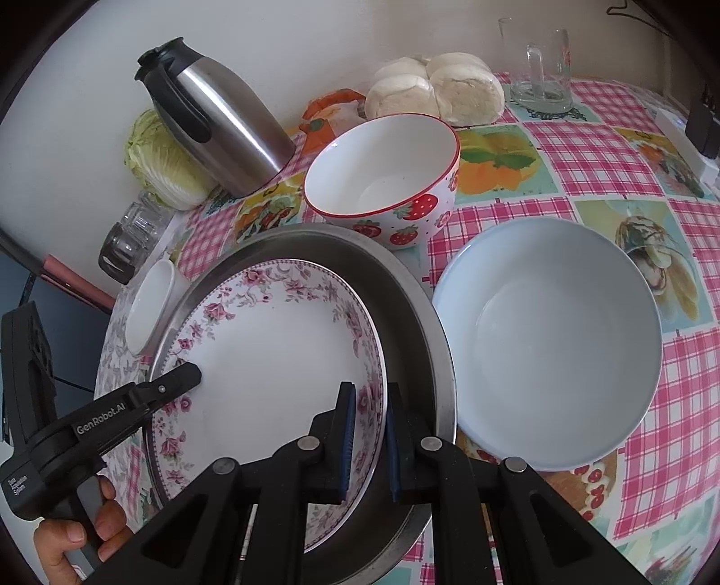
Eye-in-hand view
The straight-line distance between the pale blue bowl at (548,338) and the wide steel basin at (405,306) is 3.1 inches.
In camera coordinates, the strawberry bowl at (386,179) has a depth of 8.9 inches.
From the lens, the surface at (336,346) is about 6.1 inches away.
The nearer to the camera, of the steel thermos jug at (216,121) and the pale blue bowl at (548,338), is the pale blue bowl.
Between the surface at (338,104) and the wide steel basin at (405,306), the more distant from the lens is the surface at (338,104).
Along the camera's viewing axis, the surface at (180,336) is 7.1 inches out.
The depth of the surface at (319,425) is 3.7 inches.
